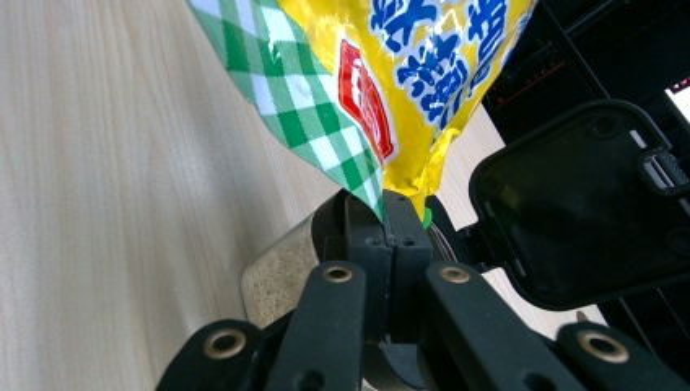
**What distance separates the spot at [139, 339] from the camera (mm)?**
138 mm

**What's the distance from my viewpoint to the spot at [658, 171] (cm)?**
12.9 cm

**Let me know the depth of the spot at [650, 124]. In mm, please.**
130 mm

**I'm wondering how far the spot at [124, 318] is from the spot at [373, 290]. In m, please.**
0.113 m

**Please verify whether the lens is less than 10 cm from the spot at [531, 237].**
no

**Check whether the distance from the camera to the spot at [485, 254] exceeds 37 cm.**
no

